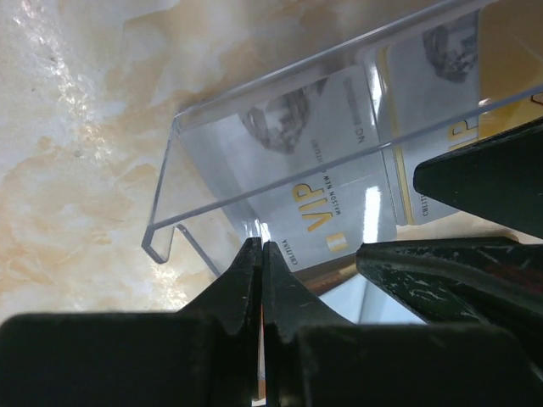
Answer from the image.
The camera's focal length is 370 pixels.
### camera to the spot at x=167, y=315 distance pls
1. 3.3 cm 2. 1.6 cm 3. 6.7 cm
1.

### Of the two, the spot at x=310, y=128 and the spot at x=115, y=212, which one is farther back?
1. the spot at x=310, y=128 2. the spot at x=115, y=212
2.

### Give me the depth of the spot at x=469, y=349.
3.2 cm

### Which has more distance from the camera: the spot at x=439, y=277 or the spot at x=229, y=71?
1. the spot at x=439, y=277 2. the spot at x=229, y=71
2.

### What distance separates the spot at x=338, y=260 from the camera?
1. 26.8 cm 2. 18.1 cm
2.

